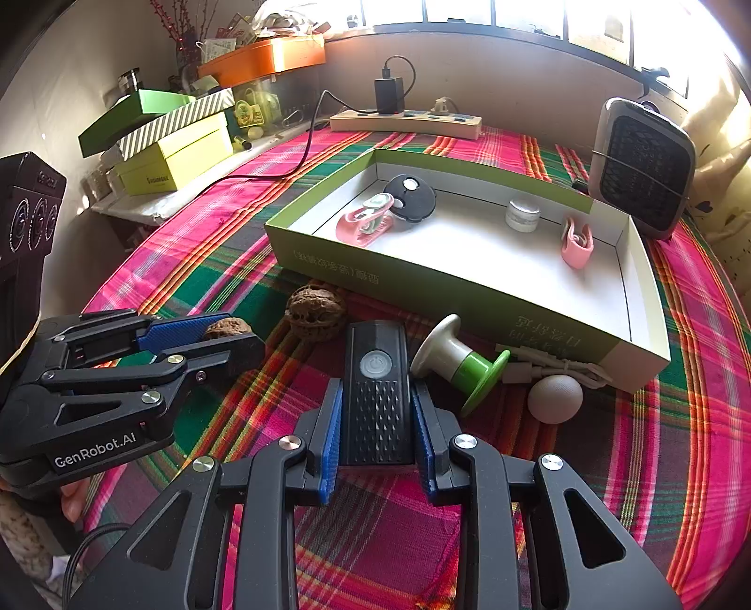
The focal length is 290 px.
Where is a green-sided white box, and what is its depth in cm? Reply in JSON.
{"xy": [469, 291], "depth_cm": 12.2}
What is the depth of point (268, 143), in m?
0.446
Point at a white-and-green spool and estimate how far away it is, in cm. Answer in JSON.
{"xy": [462, 366], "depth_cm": 10.7}
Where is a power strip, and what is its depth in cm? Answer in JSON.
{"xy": [405, 123], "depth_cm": 37.9}
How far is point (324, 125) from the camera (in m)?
0.470
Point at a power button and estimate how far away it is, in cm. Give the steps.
Position in the image: (376, 364)
Edge pixels: (360, 364), (392, 364)
Size in the image = 392 − 360 = 32 px
Physical size ≈ 1.3 cm
Depth = focal length × physical size ÷ size in the image = 290 × 1.3 ÷ 32 = 11.8 cm
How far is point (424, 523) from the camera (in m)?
0.090
